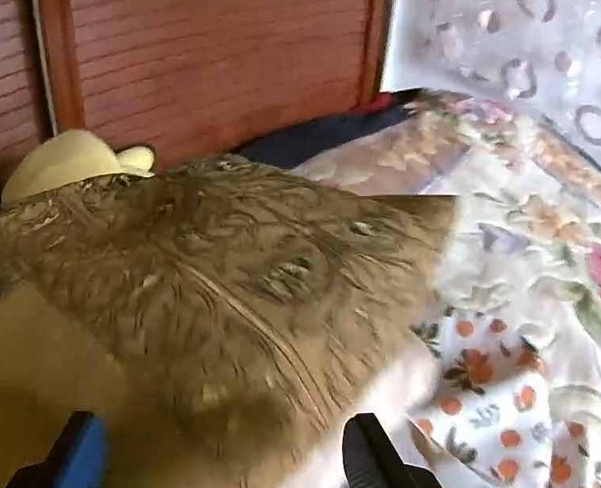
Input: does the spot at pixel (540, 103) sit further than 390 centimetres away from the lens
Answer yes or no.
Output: No
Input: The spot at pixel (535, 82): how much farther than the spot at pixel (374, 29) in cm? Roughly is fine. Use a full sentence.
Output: Relative to the camera, the spot at pixel (535, 82) is deeper than the spot at pixel (374, 29) by 60 centimetres.
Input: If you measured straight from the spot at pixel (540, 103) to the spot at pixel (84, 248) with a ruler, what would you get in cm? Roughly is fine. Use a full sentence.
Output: distance from the spot at pixel (540, 103) to the spot at pixel (84, 248) is roughly 181 centimetres
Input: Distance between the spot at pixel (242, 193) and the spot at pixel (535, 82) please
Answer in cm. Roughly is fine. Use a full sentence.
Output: Taking depth into account, the spot at pixel (242, 193) and the spot at pixel (535, 82) are 171 centimetres apart.
